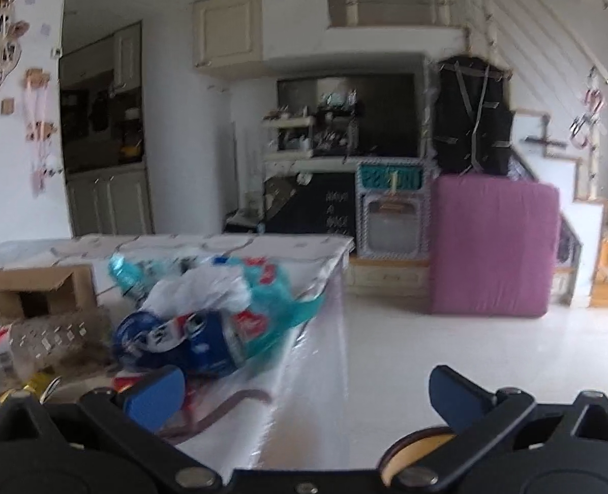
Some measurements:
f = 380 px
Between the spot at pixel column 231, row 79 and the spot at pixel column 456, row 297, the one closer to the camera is the spot at pixel column 456, row 297.
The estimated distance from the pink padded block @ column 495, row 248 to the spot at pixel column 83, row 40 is 3.4 m.
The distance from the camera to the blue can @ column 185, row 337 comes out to 0.3 m.
